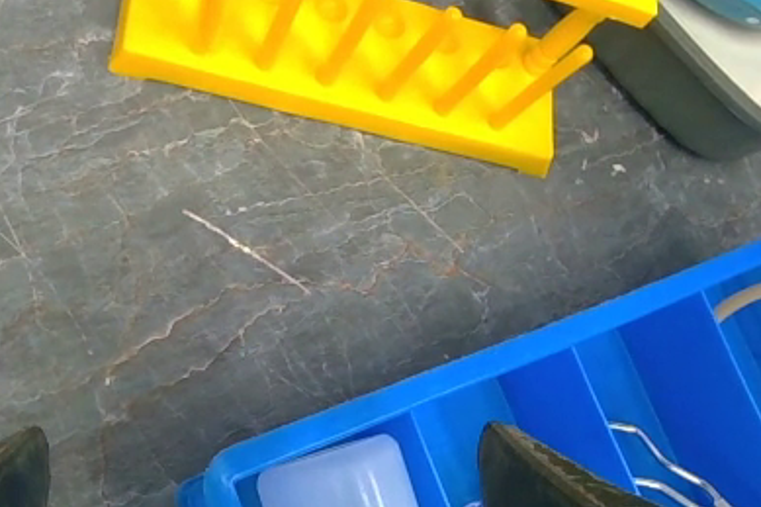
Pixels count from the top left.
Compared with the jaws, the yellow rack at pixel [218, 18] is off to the left.
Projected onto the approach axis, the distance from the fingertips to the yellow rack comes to 25 cm.
